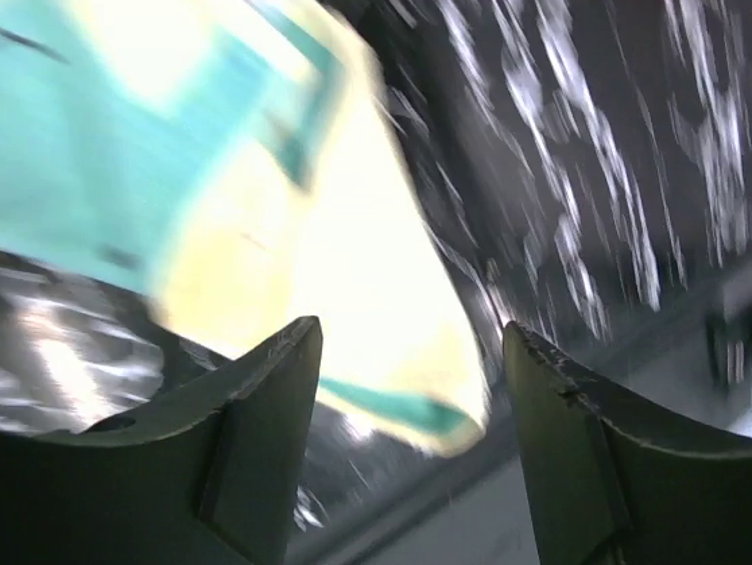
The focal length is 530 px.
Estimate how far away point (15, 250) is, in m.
0.236
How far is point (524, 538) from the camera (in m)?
0.369
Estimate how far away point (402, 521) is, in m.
0.330
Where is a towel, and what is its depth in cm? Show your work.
Pixel: (193, 154)
Endpoints: (168, 328), (318, 6)
Size in the image = √((318 - 168)² + (328 - 6)²) = 355 px
True size ≈ 19.0 cm
Depth = focal length · true size / size in the image = 530 · 19.0 / 355 = 28.4 cm
